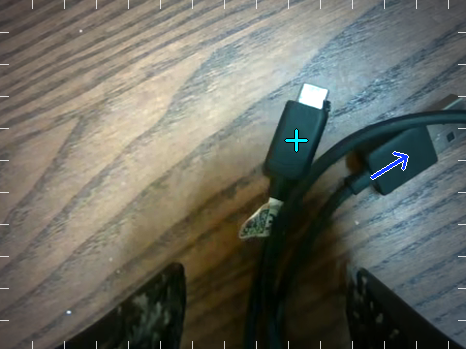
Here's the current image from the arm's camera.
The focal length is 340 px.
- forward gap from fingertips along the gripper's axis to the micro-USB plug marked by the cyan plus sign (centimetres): 2
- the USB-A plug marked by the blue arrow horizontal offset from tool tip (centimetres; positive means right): +4
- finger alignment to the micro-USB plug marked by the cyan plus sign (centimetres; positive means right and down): (+1, -4)
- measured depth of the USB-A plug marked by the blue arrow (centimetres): 9
